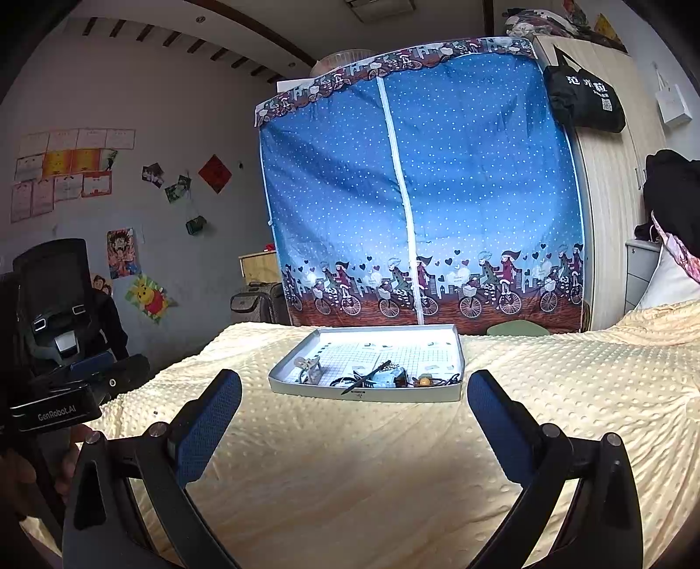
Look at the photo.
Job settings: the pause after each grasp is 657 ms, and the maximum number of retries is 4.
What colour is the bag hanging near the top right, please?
Black, with white print
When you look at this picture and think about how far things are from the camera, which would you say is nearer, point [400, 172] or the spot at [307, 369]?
spot at [307, 369]
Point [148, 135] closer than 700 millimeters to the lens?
No
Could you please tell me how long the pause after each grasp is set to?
657 ms
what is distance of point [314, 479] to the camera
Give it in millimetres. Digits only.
262
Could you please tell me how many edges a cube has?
A cube has twelve edges.
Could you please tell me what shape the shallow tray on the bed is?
Rectangular
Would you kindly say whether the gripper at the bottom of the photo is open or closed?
The gripper is open.
